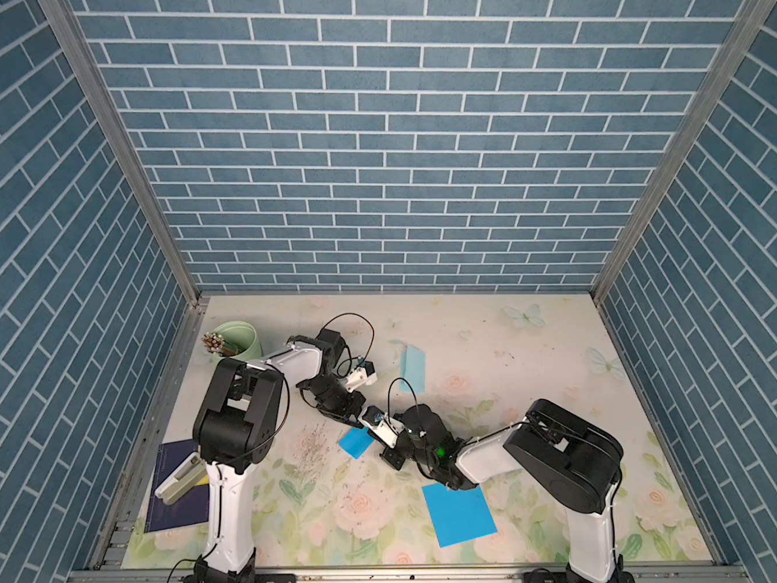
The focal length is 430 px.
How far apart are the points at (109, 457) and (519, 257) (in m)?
1.10
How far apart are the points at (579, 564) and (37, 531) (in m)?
0.87
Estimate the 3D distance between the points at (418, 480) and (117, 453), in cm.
64.9
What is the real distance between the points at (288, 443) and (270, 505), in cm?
13.3
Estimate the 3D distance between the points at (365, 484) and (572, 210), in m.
0.82
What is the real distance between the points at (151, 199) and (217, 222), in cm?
15.1
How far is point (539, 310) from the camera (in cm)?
120.4
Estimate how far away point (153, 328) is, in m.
1.06
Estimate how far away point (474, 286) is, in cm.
125.8
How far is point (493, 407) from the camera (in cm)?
100.3
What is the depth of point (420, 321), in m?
1.18
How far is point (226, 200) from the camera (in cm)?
103.4
